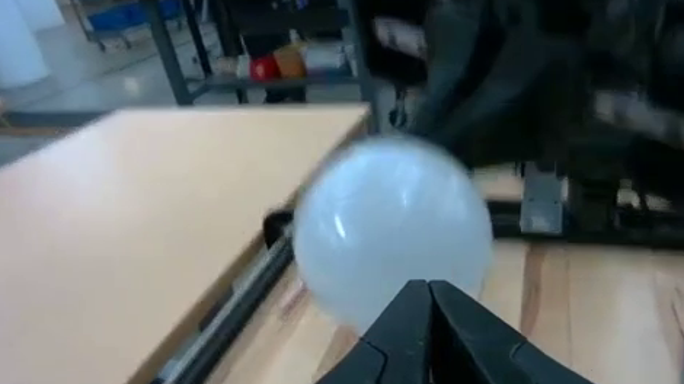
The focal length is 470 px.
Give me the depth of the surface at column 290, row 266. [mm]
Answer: about 591 millimeters
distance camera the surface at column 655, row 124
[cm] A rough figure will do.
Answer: about 19 centimeters
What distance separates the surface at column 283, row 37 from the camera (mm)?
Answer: about 2777 millimeters
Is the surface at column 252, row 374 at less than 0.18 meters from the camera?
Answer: no
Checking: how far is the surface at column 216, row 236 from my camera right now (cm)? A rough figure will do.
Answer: about 68 centimeters
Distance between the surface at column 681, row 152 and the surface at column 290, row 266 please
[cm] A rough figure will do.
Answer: about 47 centimeters
